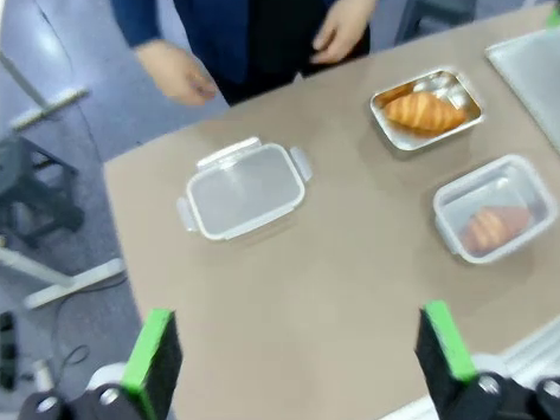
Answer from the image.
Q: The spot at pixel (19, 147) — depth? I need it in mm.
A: 1398 millimeters
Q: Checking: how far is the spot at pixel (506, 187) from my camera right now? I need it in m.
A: 0.67 meters
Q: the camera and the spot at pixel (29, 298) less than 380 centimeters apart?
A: yes
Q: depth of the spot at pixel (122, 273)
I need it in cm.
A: 164 centimeters
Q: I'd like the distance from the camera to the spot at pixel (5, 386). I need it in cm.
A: 146 centimeters
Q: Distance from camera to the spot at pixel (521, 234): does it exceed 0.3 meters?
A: yes
